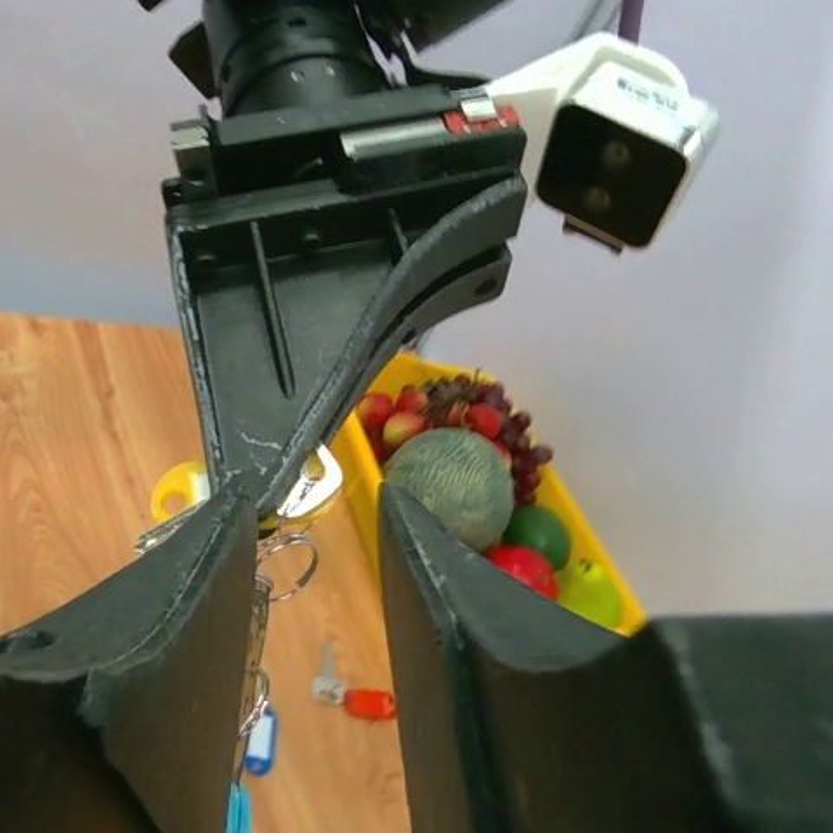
the small key @ (330, 686) lateral position vs fingertips: right 0.009 m
